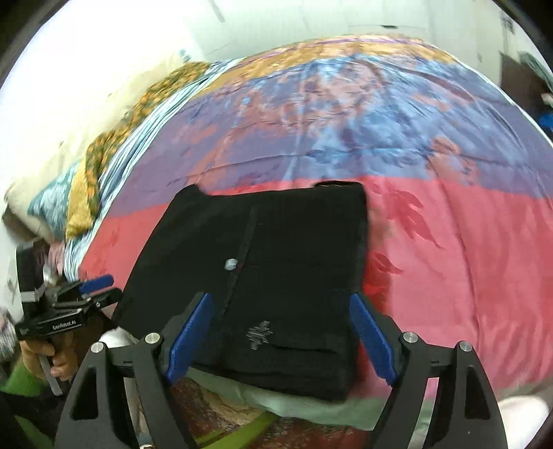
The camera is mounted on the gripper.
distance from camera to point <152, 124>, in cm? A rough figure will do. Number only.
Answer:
77
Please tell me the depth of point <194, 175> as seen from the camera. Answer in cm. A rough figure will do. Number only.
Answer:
42
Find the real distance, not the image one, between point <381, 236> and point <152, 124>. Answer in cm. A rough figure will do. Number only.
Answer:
104
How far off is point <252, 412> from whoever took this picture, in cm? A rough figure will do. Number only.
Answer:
54
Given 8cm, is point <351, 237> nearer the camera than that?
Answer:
No
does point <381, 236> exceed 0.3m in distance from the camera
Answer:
No
